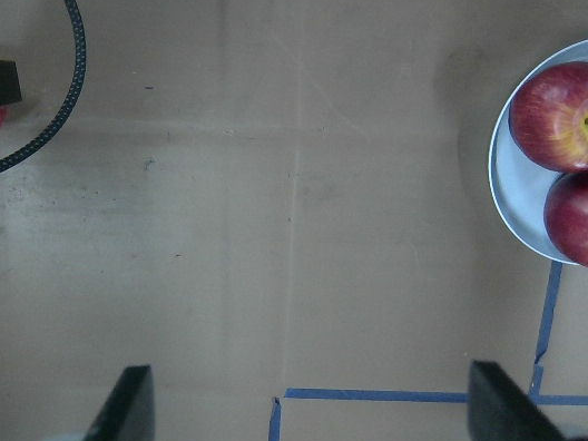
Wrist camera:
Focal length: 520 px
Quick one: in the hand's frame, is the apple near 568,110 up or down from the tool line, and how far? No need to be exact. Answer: The gripper should go 9 cm up.
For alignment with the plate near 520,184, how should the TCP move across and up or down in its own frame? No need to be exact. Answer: It's 19 cm to the right and 4 cm up in the gripper's frame.
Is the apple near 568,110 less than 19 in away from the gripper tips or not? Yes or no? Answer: Yes
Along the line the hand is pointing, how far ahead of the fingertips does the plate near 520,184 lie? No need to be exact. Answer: Around 27 cm to go.
